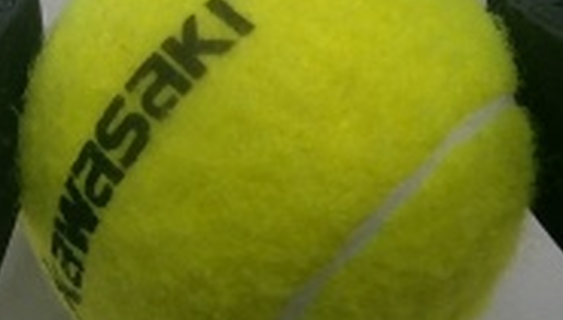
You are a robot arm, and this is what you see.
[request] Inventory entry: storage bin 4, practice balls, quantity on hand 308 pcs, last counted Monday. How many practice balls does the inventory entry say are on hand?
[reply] The entry lists 308 pcs on hand.
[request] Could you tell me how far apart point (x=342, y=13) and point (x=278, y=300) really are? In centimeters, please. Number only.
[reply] 3.2
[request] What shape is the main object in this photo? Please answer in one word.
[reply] Round
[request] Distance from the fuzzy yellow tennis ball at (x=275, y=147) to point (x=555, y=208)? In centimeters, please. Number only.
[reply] 4.8
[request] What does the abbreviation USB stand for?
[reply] Universal Serial Bus
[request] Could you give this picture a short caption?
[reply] Close-up of a Kawasaki tennis ball
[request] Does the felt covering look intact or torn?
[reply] The felt looks intact in the part that's visible.
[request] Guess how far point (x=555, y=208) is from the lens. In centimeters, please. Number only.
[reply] 9.7
